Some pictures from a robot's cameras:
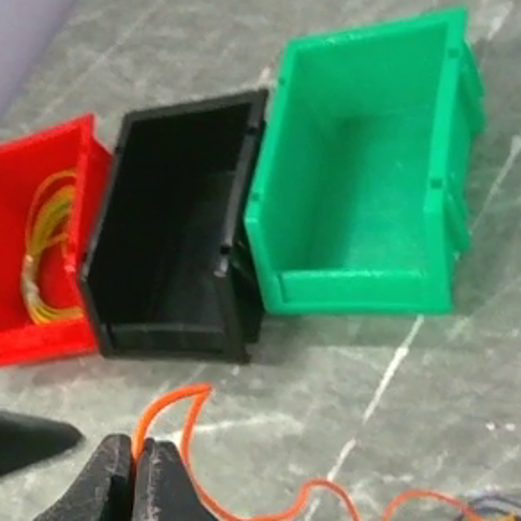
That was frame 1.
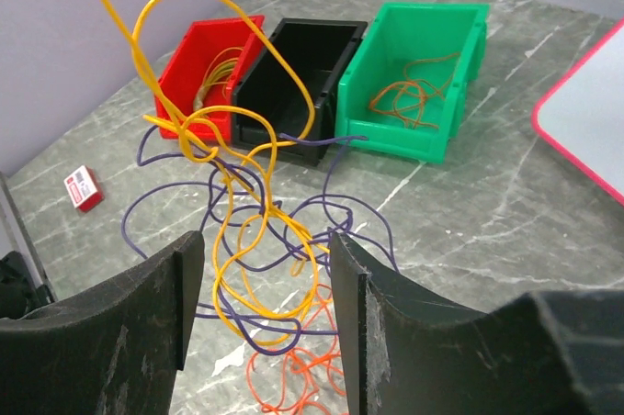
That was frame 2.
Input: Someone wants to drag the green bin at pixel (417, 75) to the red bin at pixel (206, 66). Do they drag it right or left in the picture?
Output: left
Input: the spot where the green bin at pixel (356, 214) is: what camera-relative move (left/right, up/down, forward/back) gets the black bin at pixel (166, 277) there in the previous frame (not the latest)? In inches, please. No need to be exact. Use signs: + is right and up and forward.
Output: (5, 1, -3)
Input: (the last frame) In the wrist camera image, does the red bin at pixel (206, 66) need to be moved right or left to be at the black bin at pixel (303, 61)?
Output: right
